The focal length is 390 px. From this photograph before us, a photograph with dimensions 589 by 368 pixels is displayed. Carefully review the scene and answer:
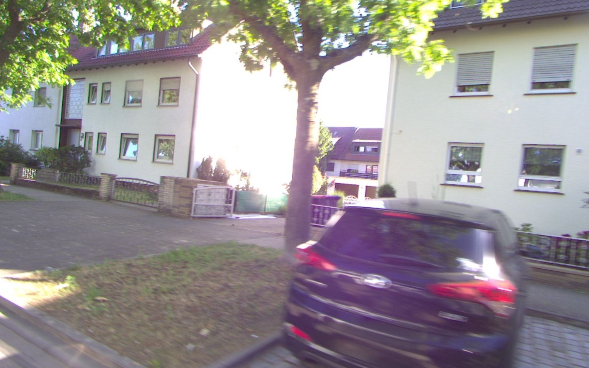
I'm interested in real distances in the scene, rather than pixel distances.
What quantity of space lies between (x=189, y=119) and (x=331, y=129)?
4892 cm

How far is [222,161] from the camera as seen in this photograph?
61.0ft

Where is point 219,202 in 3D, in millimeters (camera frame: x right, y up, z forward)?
(-2498, -599, 13034)

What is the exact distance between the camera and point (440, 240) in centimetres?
266

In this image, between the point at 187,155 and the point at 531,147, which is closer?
the point at 531,147

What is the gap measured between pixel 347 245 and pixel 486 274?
38.0 inches

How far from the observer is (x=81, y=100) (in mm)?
24604

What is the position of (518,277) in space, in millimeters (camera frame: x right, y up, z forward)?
(1707, -685, 2895)

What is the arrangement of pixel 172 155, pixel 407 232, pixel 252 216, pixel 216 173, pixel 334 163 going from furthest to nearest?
pixel 334 163, pixel 172 155, pixel 216 173, pixel 252 216, pixel 407 232

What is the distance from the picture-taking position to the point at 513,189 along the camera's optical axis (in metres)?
11.5

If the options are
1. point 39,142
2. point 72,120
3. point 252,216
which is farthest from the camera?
point 39,142

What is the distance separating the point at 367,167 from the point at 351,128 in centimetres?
1007

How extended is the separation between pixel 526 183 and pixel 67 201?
14585mm

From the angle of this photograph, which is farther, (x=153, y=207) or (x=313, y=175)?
(x=153, y=207)

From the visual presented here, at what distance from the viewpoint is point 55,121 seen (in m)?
25.4

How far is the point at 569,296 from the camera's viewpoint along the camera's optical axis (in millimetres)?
6076

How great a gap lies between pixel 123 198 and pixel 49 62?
545cm

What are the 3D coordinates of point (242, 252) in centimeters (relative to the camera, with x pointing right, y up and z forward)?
(-93, -118, 696)

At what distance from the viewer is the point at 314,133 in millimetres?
5923

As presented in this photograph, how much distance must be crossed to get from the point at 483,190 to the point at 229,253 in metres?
8.80

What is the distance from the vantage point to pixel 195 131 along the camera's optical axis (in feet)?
62.2

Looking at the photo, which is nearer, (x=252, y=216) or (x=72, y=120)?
(x=252, y=216)

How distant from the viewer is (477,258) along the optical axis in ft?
8.22
